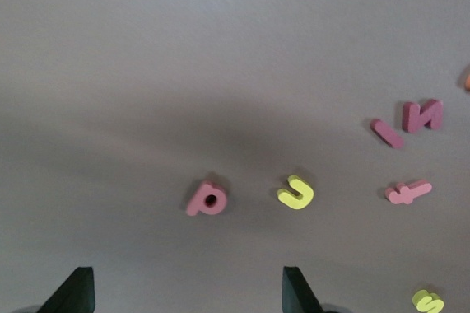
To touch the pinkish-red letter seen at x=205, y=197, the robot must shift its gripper 1 cm to the right, 2 cm up and 9 cm forward.
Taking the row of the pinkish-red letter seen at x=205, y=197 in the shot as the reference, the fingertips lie below it.
